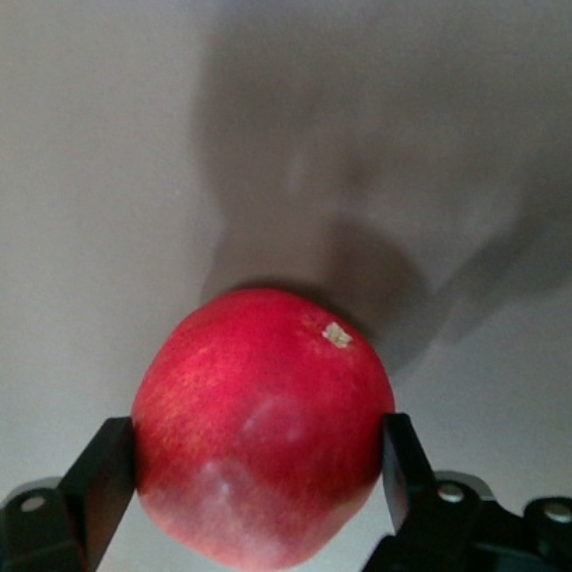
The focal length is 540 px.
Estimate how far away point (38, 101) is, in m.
0.161
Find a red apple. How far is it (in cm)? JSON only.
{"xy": [265, 397], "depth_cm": 13.5}
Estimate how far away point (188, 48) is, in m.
0.141
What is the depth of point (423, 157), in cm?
14.1
